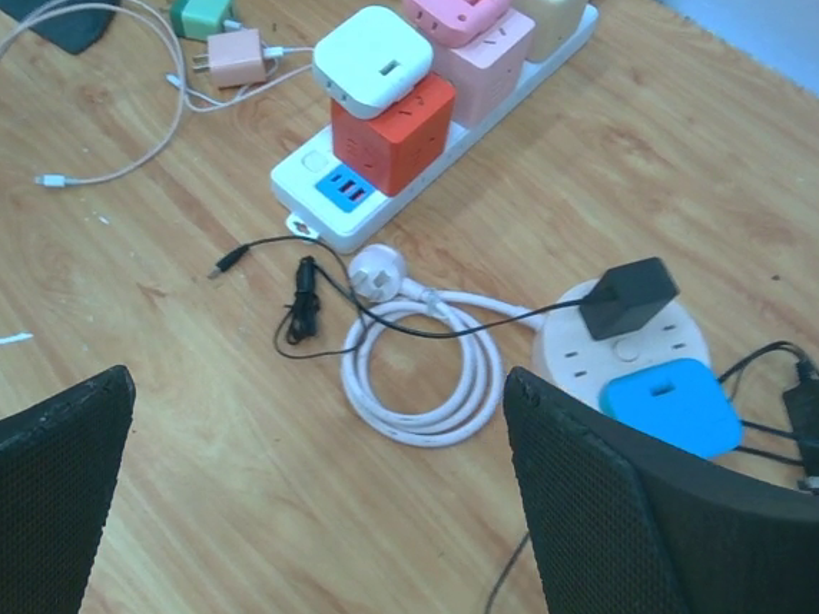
If the white plug at pixel (x=372, y=59) were shoved sideways into the black plug at pixel (x=627, y=298), which side of the white plug at pixel (x=372, y=59) would take the hit, left or right, as the camera sees it?

right

If the white plug at pixel (x=372, y=59) tows the round white socket behind it, which way is the pair heading in the image, left or right?

left

If x increases rightward in the image, is the image x of the round white socket minus the image x of the pink plug at pixel (x=458, y=2) positive or negative?

positive

With y measured upward from the image's bottom edge, is the y of the black plug at pixel (x=627, y=298) greater than the y of the white plug at pixel (x=372, y=59)?

no

To keep a tool well away from the thin black lead, on which side of the pink plug at pixel (x=458, y=2) should it wait, left or right in the image?

right

Assuming grippers parked at each side edge of the image and the closer one picks things up, will the right gripper pick up the blue plug at pixel (x=672, y=405)?

yes

